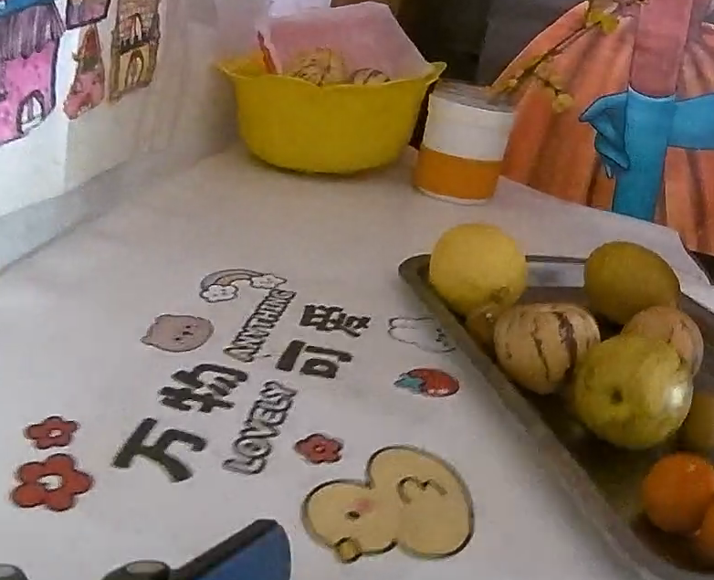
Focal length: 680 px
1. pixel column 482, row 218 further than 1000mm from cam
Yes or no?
no
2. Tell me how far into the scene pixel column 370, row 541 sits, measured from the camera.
21.5cm
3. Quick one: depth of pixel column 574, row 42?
86.9cm
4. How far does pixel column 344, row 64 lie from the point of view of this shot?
57.0cm
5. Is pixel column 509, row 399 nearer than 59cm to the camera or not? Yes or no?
yes
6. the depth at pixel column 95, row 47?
39.0cm
